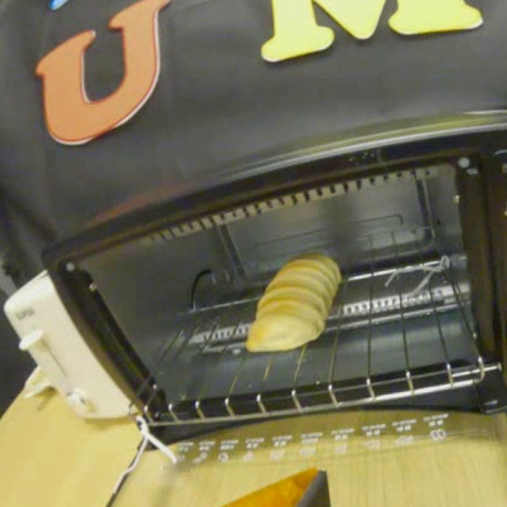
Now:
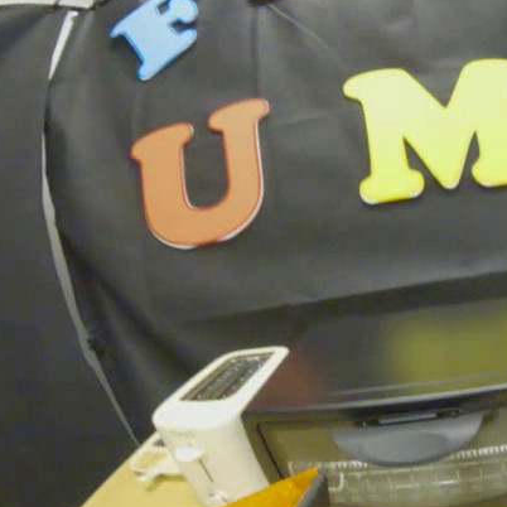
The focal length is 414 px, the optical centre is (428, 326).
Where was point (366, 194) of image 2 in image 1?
[268, 54]
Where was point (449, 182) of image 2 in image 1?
[363, 33]
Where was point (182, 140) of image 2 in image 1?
[83, 45]
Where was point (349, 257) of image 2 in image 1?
[248, 121]
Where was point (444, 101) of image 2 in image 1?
out of view
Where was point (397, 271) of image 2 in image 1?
[302, 129]
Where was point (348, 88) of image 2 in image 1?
out of view
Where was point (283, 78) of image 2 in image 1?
out of view
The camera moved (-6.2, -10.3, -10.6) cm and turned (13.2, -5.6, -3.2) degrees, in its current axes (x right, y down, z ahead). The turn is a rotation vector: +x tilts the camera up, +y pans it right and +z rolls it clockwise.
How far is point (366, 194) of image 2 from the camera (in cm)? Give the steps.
In image 1: (268, 54)
Lens distortion: too large to triangulate
Depth ≈ 69.4 cm
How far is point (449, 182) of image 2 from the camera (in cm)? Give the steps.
In image 1: (363, 33)
Lens distortion: too large to triangulate
Depth ≈ 69.6 cm
